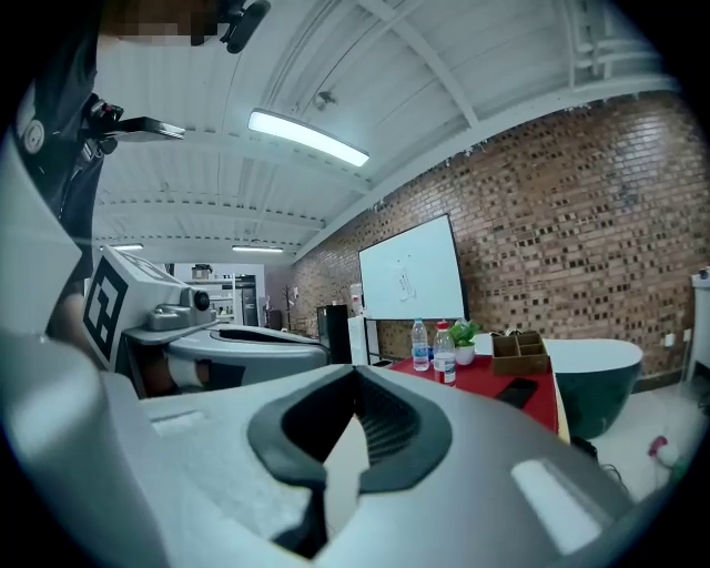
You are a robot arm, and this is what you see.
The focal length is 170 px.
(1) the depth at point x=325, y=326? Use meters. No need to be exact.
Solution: 2.75 meters.
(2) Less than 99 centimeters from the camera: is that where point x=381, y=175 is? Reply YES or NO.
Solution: NO.
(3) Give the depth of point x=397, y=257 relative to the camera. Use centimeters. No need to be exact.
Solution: 174 centimeters.
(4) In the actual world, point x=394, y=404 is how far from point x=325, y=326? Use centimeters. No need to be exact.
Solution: 280 centimeters.
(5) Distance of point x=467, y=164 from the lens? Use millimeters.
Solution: 1348 millimeters.
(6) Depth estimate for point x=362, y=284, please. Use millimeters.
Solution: 2185 millimeters.
